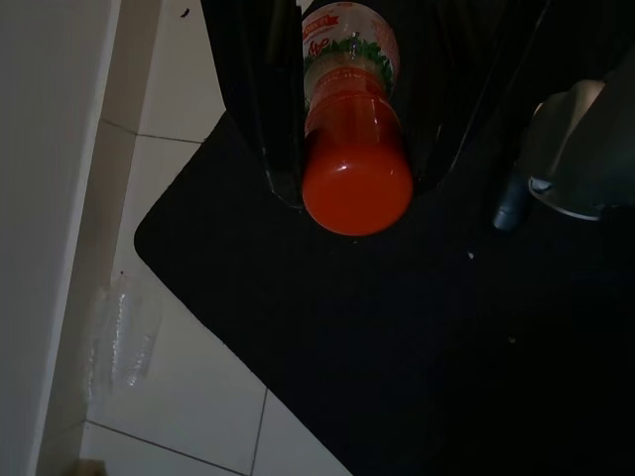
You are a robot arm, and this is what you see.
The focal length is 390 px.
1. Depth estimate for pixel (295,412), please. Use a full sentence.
Pixel (295,412) lies at roughly 690 mm from the camera.
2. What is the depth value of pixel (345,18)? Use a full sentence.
As far as I can tell, pixel (345,18) is 113 mm from the camera.
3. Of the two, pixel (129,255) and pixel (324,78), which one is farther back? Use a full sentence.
Of pixel (129,255) and pixel (324,78), the more distant from the viewpoint is pixel (129,255).
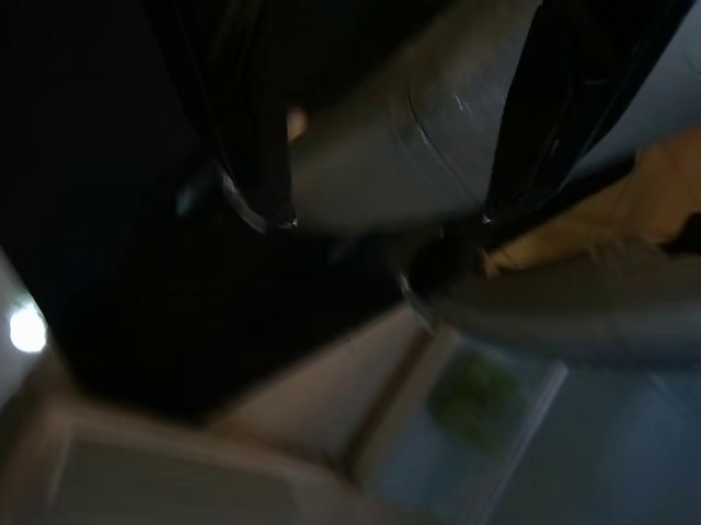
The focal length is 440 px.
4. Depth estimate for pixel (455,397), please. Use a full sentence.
Pixel (455,397) lies at roughly 793 mm from the camera.
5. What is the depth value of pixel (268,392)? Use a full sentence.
As far as I can tell, pixel (268,392) is 784 mm from the camera.
